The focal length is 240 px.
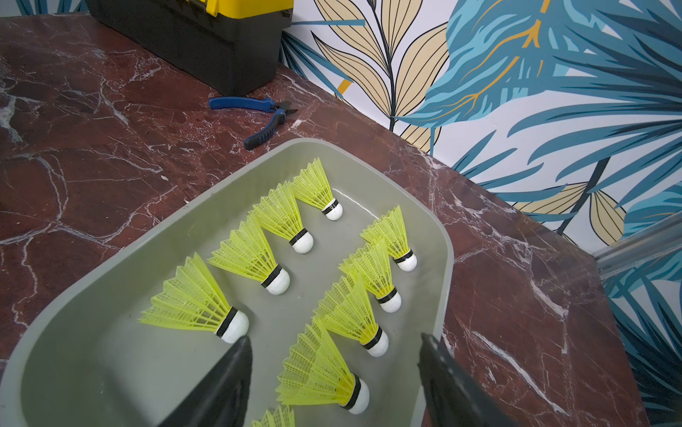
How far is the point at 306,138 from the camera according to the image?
34.1 centimetres

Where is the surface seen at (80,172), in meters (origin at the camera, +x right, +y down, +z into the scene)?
(-0.300, -0.042, 0.280)

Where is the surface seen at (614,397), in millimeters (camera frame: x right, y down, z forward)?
(372, 231, 318)

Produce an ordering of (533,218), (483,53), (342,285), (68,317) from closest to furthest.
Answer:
(68,317), (342,285), (483,53), (533,218)

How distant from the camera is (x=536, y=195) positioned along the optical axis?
0.52 meters

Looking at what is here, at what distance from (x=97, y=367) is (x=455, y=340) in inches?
13.96

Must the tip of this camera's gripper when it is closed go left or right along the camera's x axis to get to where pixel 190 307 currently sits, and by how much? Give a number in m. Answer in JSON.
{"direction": "left", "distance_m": 0.121}

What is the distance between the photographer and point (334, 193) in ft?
1.23

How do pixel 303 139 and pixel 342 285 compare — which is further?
pixel 303 139

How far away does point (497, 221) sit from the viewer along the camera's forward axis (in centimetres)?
47.1

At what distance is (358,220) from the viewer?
359mm

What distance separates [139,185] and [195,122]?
13.8 cm

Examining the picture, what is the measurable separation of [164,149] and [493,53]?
1.848ft

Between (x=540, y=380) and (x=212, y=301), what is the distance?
39.6cm

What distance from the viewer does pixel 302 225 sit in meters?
0.30

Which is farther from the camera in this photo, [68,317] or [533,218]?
[533,218]

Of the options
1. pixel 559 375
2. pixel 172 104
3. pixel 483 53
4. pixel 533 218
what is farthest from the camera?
pixel 533 218

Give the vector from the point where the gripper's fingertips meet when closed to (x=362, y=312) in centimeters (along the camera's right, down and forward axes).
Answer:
(2.7, 4.3, 14.2)

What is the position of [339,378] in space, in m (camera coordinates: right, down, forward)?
(0.004, 0.133, 0.204)

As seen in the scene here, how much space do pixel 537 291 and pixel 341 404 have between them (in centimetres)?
37.6

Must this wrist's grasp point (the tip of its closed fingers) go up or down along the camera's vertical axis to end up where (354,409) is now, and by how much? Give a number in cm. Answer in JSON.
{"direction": "down", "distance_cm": 11.0}

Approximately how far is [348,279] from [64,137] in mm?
391

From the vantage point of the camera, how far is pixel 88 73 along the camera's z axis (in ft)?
1.24

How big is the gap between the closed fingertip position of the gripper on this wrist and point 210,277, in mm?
166

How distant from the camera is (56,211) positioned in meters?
0.25

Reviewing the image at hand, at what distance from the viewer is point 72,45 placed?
0.40 m

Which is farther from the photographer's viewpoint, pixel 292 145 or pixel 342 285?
pixel 292 145
